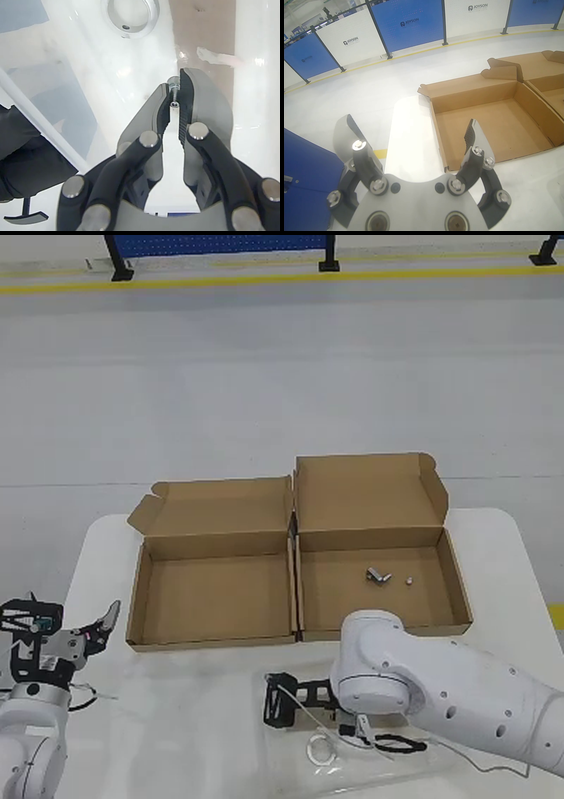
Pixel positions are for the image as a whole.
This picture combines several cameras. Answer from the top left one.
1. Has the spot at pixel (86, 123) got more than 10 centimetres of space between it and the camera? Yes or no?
yes
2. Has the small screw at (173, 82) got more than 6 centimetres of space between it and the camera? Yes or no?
yes
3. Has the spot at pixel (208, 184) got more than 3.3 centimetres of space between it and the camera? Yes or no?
yes
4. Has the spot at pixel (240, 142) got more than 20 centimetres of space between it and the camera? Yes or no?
yes
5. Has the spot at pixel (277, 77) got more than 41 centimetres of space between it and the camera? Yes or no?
no
